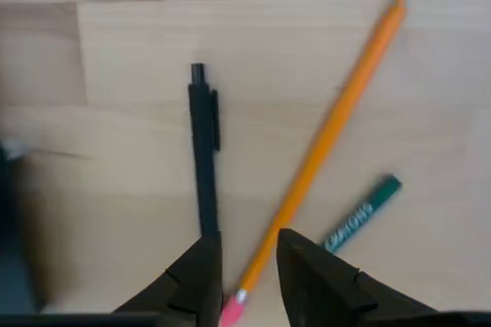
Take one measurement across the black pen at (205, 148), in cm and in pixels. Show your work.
Actual size ≈ 1.3 cm
Edge pixels: (193, 149), (218, 147)
Size in the image = √((218 − 193)² + (149 − 147)²) = 25 px
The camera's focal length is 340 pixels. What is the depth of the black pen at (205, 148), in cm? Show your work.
Distance from the camera = focal length × actual size ÷ size in the image = 340 × 1.3 ÷ 25 = 17.7 cm
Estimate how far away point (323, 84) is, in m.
0.158
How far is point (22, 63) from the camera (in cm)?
16.1
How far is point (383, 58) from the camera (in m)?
0.153
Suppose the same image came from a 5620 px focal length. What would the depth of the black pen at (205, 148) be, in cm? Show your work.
Distance from the camera = focal length × actual size ÷ size in the image = 5620 × 1.3 ÷ 25 = 292.2 cm
